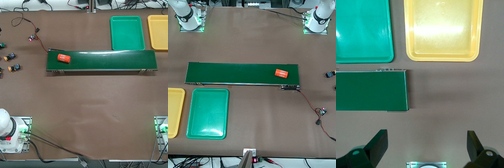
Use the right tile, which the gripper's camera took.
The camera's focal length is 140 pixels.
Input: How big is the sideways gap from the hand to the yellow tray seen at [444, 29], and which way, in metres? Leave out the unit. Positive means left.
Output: -0.037
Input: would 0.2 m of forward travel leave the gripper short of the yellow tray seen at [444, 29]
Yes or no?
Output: Yes
